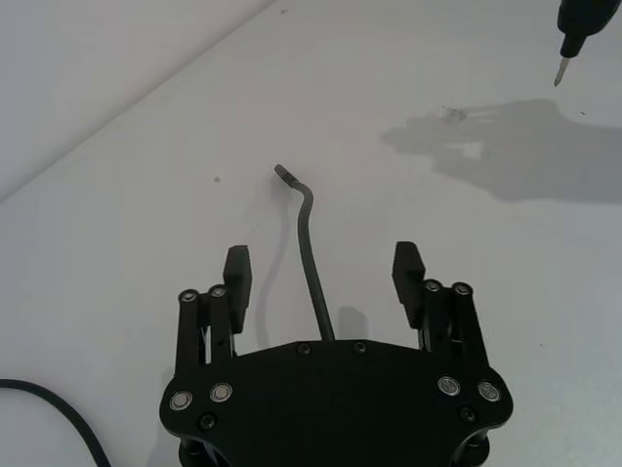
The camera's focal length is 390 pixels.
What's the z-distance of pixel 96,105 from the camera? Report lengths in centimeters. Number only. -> 38
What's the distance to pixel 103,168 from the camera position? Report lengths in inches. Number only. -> 13
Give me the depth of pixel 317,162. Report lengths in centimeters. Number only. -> 28
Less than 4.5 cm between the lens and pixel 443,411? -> No
